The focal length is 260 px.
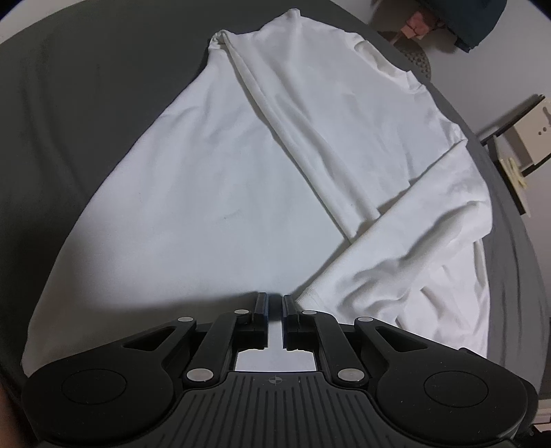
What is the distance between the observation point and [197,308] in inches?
5.50

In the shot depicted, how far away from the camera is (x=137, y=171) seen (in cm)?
14.5

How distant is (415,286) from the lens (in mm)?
195

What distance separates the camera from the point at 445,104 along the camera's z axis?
0.417 meters

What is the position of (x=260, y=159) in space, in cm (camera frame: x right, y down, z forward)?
(-0.9, -5.8, 18.6)

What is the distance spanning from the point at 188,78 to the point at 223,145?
0.081 m

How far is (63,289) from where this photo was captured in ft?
0.345

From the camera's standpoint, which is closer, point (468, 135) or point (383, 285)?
point (383, 285)

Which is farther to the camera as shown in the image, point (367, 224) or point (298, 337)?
point (367, 224)

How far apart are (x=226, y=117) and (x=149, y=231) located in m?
0.108

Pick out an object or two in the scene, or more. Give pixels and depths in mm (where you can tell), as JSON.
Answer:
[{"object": "pale cabinet", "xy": [527, 137]}, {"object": "dark grey bed sheet", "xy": [86, 103], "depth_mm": 141}, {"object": "white shirt", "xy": [206, 192], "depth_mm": 163}]

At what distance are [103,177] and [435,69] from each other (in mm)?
1833

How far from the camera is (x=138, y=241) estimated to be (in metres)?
0.137

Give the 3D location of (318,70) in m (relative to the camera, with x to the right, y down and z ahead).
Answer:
(0.053, -0.193, 0.248)

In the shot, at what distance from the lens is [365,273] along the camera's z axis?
0.609 feet

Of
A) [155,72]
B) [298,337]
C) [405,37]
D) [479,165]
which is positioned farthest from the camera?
[405,37]

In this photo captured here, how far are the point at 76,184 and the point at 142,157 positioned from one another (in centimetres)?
4.9

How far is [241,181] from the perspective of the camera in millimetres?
176
